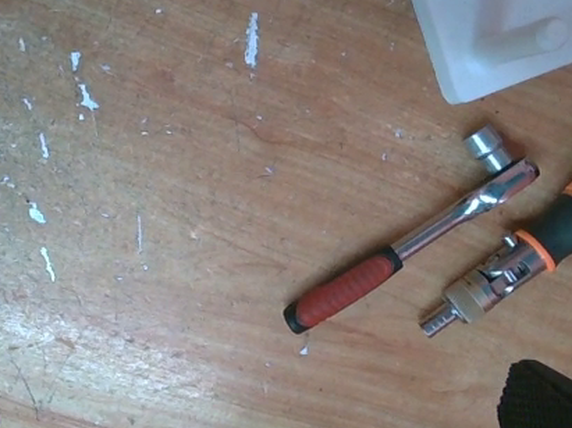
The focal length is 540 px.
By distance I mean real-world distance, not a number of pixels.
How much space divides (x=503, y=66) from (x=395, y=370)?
6.79 inches

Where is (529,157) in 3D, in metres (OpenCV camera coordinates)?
(0.132, -0.031, 0.304)

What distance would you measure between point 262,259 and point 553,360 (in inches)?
7.06

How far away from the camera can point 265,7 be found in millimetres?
274

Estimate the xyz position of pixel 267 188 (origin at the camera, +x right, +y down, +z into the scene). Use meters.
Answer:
(-0.010, -0.014, 0.287)

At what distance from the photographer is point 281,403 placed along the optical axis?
306mm

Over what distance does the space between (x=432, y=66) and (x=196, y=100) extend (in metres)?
0.125

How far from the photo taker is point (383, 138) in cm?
29.2

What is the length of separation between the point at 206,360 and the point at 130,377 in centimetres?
4.3

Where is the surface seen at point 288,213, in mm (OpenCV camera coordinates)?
(1, 0, 291)

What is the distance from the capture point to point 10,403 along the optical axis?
0.936 ft

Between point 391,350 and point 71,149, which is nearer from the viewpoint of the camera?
point 71,149

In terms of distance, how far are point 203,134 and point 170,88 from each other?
29 mm

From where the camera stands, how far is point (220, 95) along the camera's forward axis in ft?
0.909

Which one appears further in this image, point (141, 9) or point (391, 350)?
point (391, 350)

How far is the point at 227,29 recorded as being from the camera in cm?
27.3

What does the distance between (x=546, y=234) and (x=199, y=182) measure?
0.595ft

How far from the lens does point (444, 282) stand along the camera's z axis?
308 mm

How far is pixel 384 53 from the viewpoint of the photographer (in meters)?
0.286

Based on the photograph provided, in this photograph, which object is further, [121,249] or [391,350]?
[391,350]

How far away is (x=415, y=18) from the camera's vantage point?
28.5cm
